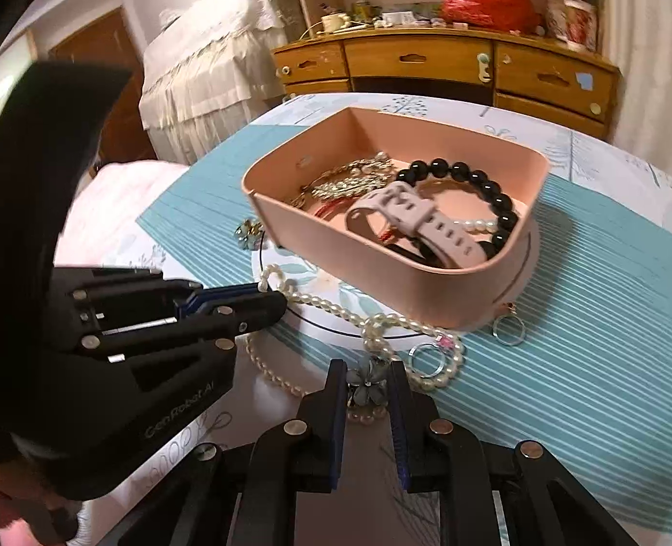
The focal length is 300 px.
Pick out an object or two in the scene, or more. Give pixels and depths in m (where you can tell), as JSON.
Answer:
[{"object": "pearl necklace", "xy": [333, 308]}, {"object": "pink tray", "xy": [352, 252], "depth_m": 0.135}, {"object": "grey flower clip", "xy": [369, 378], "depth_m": 0.126}, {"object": "blue flower clip", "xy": [249, 233], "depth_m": 0.206}]

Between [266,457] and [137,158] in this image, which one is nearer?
[266,457]

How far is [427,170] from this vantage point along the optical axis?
0.618ft

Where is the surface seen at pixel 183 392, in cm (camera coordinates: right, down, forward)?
(-4.6, 3.4, 7.4)

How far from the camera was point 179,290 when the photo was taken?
5.29 inches

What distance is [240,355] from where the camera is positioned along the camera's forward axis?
0.15 m

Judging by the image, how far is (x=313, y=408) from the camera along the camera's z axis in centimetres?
8.6

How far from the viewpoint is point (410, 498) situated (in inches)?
3.63

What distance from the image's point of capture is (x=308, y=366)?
0.14 metres

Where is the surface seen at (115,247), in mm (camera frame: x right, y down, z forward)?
(-251, -34, 265)

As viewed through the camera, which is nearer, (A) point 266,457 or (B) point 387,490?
(A) point 266,457

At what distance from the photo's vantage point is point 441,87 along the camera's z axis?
0.78m

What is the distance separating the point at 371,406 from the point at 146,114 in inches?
116.20

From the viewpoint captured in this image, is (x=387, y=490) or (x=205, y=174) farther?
(x=205, y=174)

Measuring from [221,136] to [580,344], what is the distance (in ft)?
5.89

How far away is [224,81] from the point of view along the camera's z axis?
46.11 inches

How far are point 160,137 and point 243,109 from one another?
1374 mm

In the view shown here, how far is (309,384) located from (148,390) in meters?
0.08
